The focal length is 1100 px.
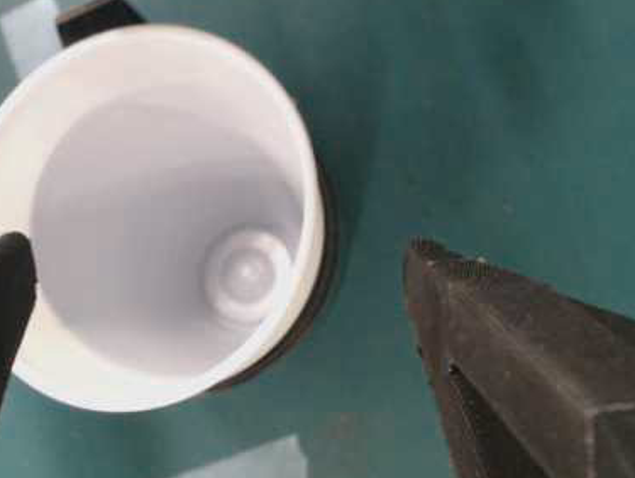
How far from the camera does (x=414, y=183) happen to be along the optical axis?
303 millimetres

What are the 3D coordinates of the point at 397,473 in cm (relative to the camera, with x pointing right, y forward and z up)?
(2.1, 29.8, -6.3)

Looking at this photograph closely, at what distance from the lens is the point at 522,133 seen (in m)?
0.302

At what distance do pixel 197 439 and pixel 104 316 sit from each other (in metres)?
0.063

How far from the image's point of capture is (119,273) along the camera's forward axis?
26.6 cm

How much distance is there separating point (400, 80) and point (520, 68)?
0.106 ft

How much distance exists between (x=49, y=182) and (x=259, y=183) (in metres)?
0.056

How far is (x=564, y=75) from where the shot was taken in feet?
0.990

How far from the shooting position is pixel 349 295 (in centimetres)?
30.2

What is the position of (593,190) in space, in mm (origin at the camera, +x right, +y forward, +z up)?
(73, 300, 13)

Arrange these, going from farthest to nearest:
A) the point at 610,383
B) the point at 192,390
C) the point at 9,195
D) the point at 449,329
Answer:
the point at 9,195 > the point at 192,390 > the point at 449,329 > the point at 610,383

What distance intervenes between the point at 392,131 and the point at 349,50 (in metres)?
0.025

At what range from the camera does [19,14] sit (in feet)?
1.019

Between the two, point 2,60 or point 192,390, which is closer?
point 192,390

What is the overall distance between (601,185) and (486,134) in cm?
3.3

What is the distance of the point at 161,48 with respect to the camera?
22.6 cm

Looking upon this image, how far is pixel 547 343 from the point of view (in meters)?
0.109

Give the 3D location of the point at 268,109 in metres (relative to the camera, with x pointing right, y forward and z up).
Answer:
(-0.010, 0.233, 0.027)

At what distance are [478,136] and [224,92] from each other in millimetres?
90

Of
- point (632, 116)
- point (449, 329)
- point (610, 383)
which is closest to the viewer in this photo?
point (610, 383)

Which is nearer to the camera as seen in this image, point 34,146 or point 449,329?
point 449,329

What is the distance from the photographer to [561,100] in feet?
0.989

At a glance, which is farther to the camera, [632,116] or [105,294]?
[632,116]
